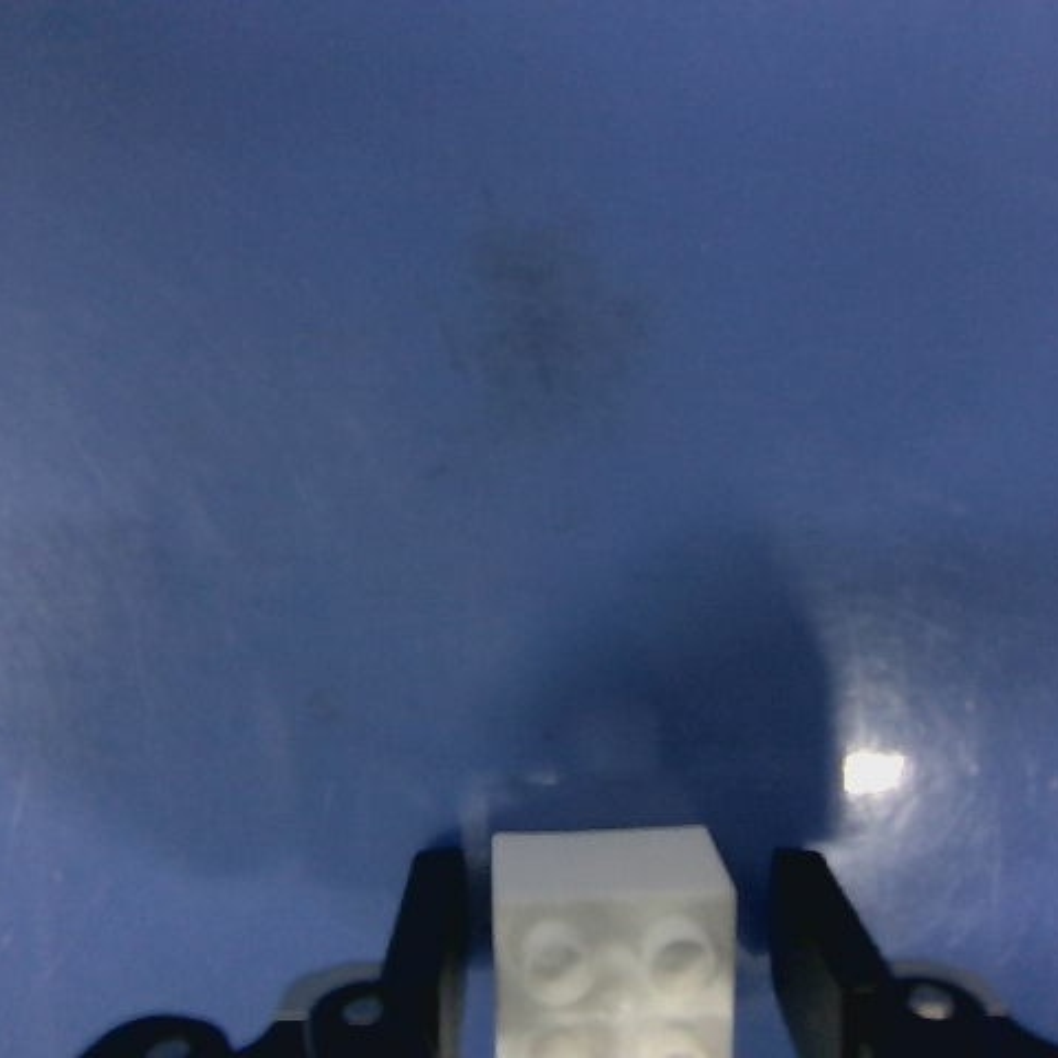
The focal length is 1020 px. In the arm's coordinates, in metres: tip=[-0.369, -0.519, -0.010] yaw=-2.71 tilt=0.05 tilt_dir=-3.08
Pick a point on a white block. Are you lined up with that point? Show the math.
White block: pixel (613, 876)
Where the gripper would land: (627, 899)
Offset right in the image: about -0.004 m
Offset up in the image: about 0.013 m
Image right, in the arm's axes = (cos(yaw), sin(yaw)) = (cos(-2.71), sin(-2.71)) = (-0.908, -0.418)
Image up, in the arm's axes = (-sin(yaw), cos(yaw)) = (0.418, -0.908)
Move = offset right * image right + offset up * image up = -0.004 * (-0.908, -0.418) + 0.013 * (0.418, -0.908) = (0.009, -0.010) m
New position = tip + move = (-0.369, -0.519) + (0.009, -0.010) = (-0.360, -0.529) m
Distance to move = sqrt(0.009^2 + (-0.010)^2) = 0.013 m
Lined up (within 0.02 m)? 0.013 < 0.02, so yes
